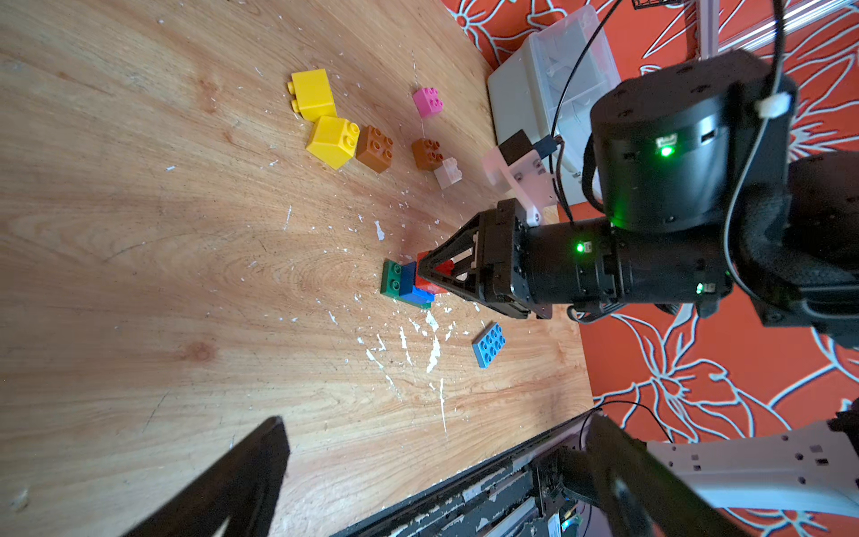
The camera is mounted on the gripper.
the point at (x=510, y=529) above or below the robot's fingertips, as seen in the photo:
below
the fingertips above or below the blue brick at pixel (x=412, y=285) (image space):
below
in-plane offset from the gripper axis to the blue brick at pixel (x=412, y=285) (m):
0.02 left, 0.07 down
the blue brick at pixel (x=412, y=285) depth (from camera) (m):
0.31
